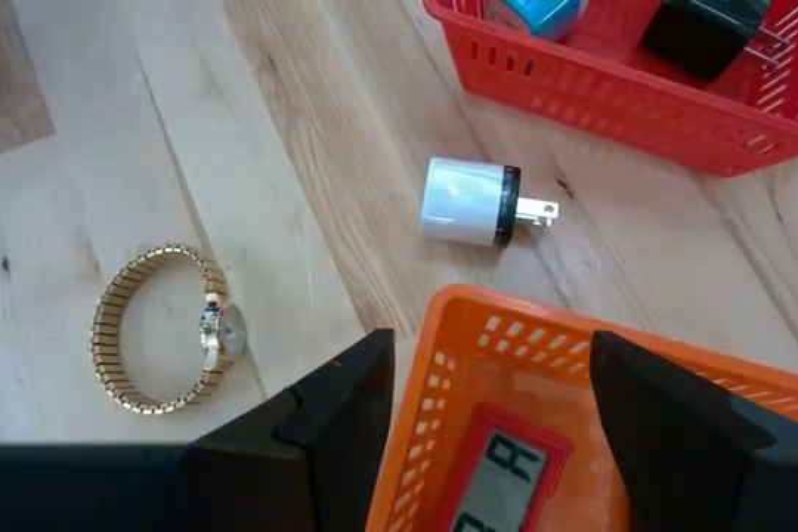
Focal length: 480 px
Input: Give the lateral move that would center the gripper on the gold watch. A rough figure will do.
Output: Left: 12cm
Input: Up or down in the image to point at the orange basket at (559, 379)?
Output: Down
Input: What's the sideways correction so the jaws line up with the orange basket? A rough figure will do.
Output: Right: 3cm
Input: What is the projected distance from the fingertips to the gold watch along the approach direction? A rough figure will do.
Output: Approximately 7cm
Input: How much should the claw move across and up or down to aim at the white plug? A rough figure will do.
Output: Left: 0cm, up: 2cm
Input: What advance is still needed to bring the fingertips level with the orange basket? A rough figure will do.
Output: Approximately 6cm
